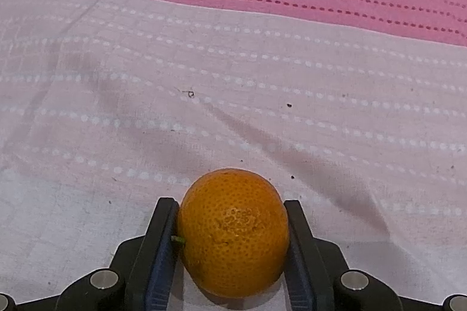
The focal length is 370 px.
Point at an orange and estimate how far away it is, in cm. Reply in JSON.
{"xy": [232, 221], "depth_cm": 9.3}
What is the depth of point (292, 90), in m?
0.167
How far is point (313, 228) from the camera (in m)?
0.124
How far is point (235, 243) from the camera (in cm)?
9.1
